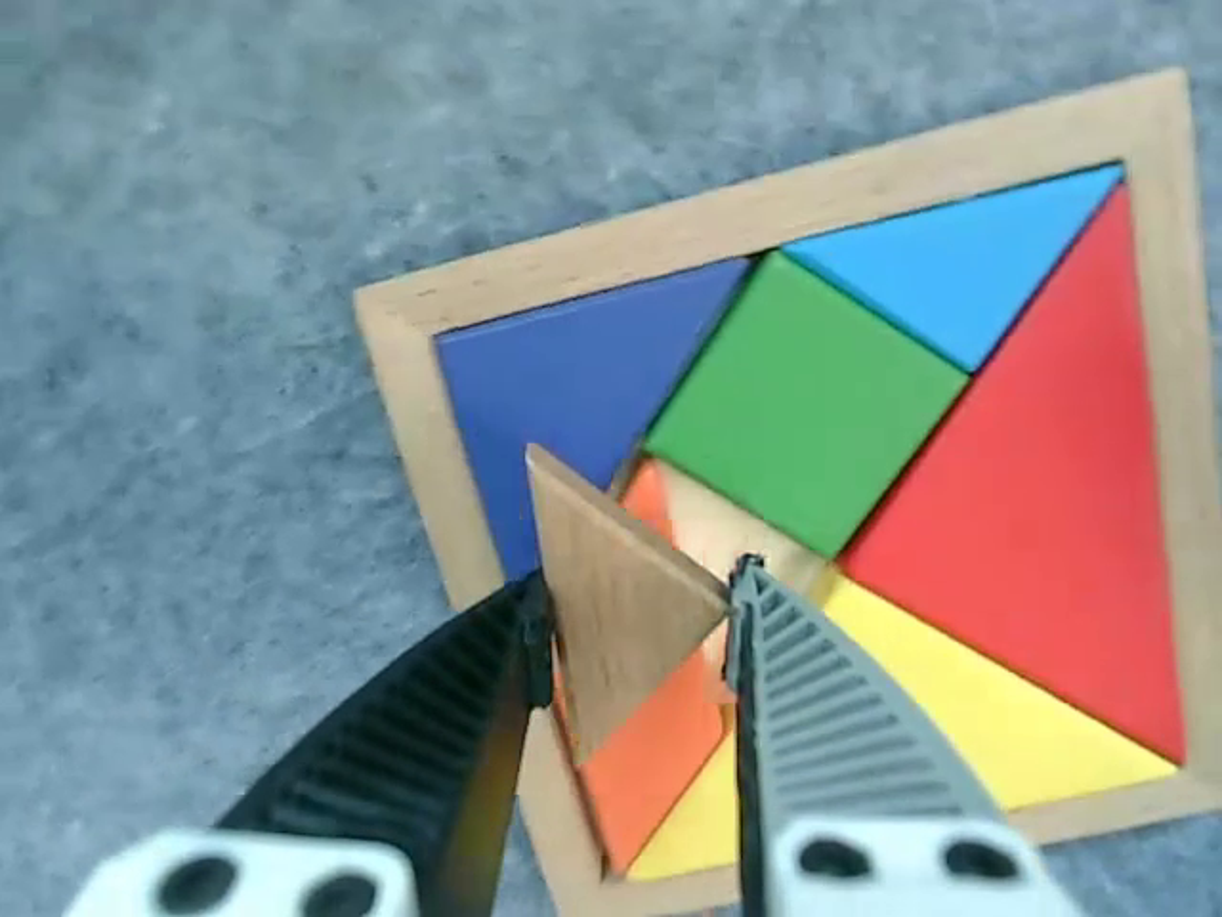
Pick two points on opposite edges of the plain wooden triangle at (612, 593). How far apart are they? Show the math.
Real span ≈ 2.3 cm
Opposite edges: (554, 604), (714, 576)
Span in pixels = √((714 − 554)² + (604 − 576)²) = 162 px
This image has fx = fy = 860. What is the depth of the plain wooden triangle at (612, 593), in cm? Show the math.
Depth = focal length × real span ÷ span in pixels = 860 × 2.3 ÷ 162 = 12.2 cm
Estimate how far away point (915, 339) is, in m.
0.13
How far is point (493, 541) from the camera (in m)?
0.14
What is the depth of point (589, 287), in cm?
12.7
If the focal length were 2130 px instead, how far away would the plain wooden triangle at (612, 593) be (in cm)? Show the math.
Depth = focal length × real span ÷ span in pixels = 2130 × 2.3 ÷ 162 = 30.2 cm
